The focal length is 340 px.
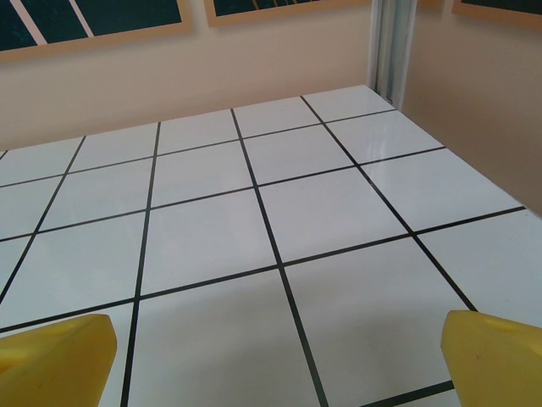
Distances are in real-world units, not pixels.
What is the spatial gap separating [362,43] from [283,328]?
42.9 centimetres

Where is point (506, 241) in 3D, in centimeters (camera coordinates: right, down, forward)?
(16.4, 2.4, 23.0)

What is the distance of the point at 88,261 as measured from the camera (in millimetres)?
257

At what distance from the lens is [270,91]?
1.586ft

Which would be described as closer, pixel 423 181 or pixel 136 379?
pixel 136 379

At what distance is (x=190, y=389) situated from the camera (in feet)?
0.574

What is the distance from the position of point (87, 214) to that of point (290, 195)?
7.36 inches

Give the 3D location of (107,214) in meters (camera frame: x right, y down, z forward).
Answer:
(-0.148, 0.006, 0.303)

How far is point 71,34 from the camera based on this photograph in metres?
0.390

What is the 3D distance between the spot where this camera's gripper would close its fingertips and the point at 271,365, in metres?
0.101

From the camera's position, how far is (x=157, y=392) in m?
0.175

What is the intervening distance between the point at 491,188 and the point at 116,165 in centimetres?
37.0

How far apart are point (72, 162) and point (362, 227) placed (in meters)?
0.340

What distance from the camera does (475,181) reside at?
0.284 meters

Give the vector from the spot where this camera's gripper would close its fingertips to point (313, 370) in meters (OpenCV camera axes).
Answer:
(0.021, 0.052, 0.083)

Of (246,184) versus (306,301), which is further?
(246,184)

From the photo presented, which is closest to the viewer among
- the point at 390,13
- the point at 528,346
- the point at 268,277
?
the point at 528,346

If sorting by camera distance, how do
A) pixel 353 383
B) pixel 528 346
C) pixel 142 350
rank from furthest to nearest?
pixel 142 350 > pixel 353 383 > pixel 528 346

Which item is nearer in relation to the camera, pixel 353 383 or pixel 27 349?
pixel 27 349

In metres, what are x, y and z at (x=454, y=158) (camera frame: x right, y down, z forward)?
(0.175, -0.046, 0.316)

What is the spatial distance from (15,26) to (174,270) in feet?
1.174

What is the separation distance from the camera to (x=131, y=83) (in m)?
0.435

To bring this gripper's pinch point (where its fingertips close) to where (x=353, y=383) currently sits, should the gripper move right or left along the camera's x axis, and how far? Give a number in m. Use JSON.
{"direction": "right", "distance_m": 0.040}

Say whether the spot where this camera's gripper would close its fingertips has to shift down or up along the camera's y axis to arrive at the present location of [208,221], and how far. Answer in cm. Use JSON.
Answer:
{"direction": "up", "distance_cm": 2.2}

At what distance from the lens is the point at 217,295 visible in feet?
0.723

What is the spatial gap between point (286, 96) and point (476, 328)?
45.7cm

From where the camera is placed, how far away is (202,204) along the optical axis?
300mm
